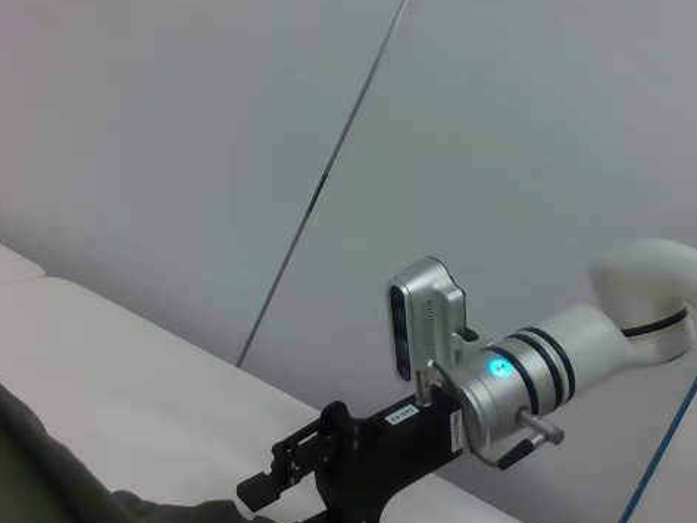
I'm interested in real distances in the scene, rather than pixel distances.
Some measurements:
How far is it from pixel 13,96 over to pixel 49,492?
0.515 meters
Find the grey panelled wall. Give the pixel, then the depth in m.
241,94, 0.842 meters
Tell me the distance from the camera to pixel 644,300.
0.597 meters
